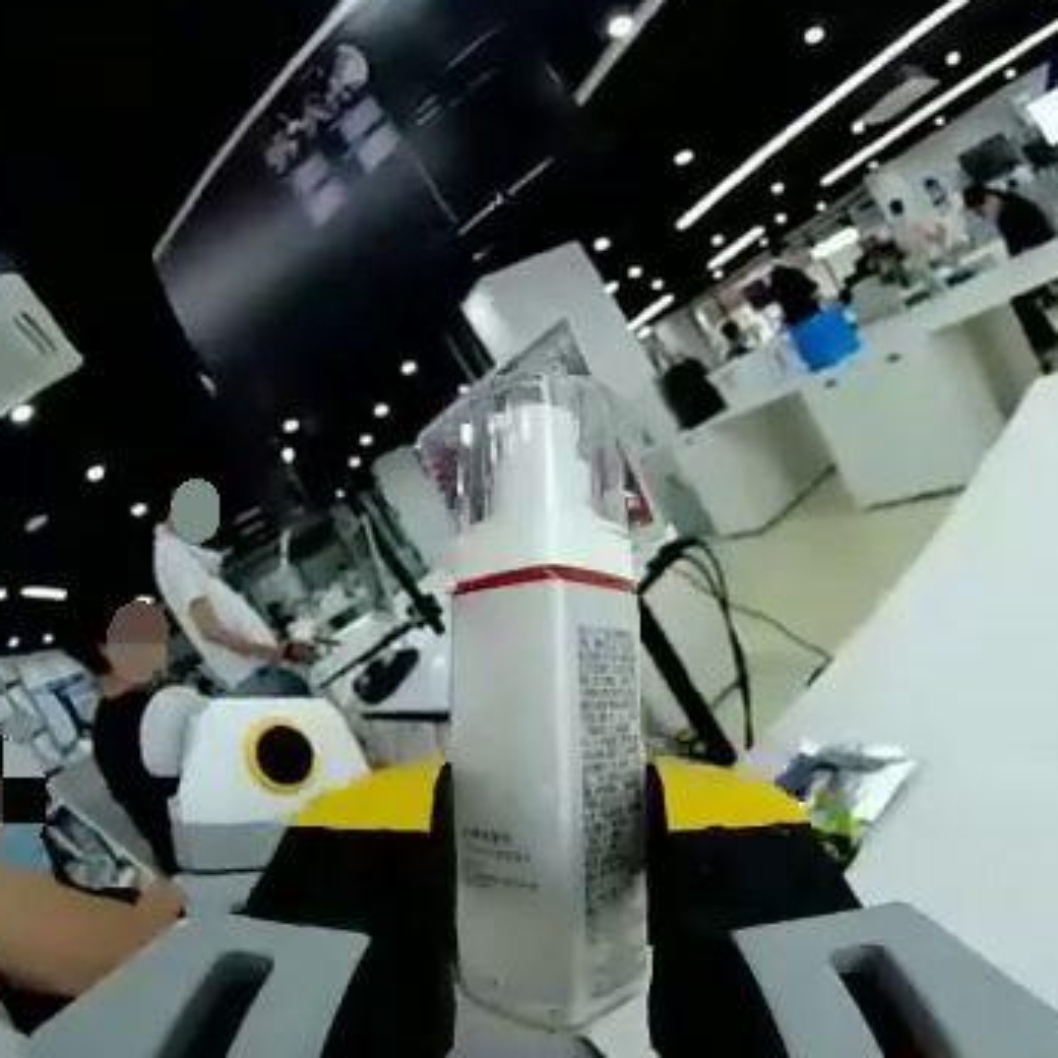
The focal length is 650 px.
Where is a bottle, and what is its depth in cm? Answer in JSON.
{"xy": [547, 754], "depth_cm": 9.4}
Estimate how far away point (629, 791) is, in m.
0.10
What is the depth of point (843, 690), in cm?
51.4
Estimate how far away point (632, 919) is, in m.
0.09
